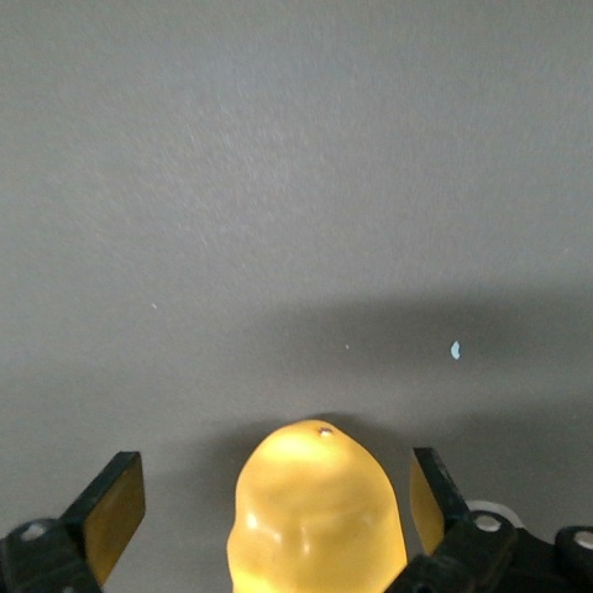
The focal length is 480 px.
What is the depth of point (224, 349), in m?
0.206
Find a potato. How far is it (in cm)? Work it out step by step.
Pixel: (311, 513)
Edge pixels: (235, 506), (397, 506)
Apparent size = 397 - 235 = 162 px
Physical size ~ 5.9 cm
Distance from the camera = focal length * physical size / apparent size = 480 * 5.9 / 162 = 17.5 cm
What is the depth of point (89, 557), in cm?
11.4
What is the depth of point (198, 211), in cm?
20.0
